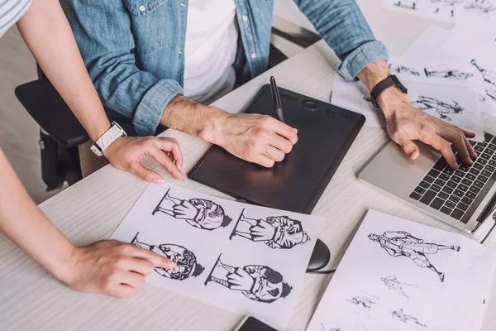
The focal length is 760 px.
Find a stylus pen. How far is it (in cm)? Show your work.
Position in the image: (277, 100)
Edge pixels: (271, 76), (283, 122)
Apparent size = sqrt((283 - 271)^2 + (122 - 76)^2) = 48 px
Real size ≈ 7.6 cm
Distance from the camera = focal length * real size / apparent size = 760 * 7.6 / 48 = 120.3 cm
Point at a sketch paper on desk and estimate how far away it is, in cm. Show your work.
Position in the image: (420, 98)
Edge pixels: (332, 93), (479, 110)
Apparent size = sqrt((479 - 332)^2 + (110 - 93)^2) = 148 px
Real size ≈ 25.3 cm
Distance from the camera = focal length * real size / apparent size = 760 * 25.3 / 148 = 129.9 cm
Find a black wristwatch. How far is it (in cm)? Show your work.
Position in the image: (383, 88)
Edge pixels: (365, 99), (399, 81)
Apparent size = sqrt((399 - 365)^2 + (99 - 81)^2) = 38 px
Real size ≈ 6.5 cm
Distance from the camera = focal length * real size / apparent size = 760 * 6.5 / 38 = 130.0 cm
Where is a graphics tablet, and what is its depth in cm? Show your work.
Position in the image: (297, 164)
Edge pixels: (216, 189), (363, 116)
Apparent size = sqrt((363 - 216)^2 + (189 - 116)^2) = 164 px
Real size ≈ 25.3 cm
Distance from the camera = focal length * real size / apparent size = 760 * 25.3 / 164 = 117.2 cm
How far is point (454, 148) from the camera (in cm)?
120.5
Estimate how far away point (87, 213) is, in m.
1.099
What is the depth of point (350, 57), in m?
1.330
